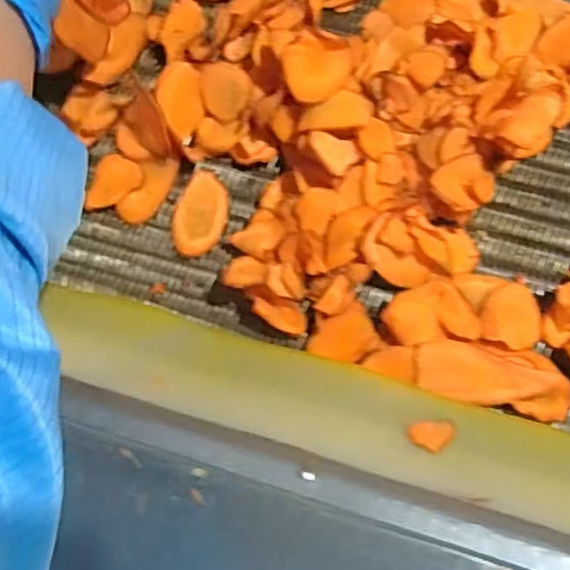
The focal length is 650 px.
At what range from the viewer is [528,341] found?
0.384 meters

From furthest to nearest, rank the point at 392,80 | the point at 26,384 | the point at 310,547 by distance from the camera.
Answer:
1. the point at 392,80
2. the point at 310,547
3. the point at 26,384

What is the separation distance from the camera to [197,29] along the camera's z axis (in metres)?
0.492

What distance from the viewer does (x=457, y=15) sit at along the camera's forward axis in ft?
1.454

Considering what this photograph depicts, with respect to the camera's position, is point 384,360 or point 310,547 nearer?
point 310,547

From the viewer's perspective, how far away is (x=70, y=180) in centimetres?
32.5

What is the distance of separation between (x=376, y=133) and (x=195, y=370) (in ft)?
0.613

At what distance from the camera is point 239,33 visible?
0.479 meters

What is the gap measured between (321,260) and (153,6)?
10.22 inches

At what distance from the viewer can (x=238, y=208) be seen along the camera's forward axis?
1.503ft

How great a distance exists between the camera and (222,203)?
0.457m

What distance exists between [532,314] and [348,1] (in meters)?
0.278

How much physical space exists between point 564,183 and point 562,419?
155 millimetres

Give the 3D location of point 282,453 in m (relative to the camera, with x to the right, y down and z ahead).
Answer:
(0.001, 0.087, 0.364)

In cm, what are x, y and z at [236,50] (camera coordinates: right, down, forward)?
(-3.8, -18.0, 48.9)

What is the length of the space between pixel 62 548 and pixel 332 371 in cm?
15.7

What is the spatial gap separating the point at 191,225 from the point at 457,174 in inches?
7.25

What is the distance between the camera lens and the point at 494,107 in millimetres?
399

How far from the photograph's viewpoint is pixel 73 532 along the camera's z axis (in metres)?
0.364

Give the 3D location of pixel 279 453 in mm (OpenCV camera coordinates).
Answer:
(0, 87, 365)

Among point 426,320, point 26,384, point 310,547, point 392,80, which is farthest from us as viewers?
point 392,80

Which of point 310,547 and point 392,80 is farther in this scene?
point 392,80

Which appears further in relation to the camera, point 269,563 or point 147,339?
point 147,339
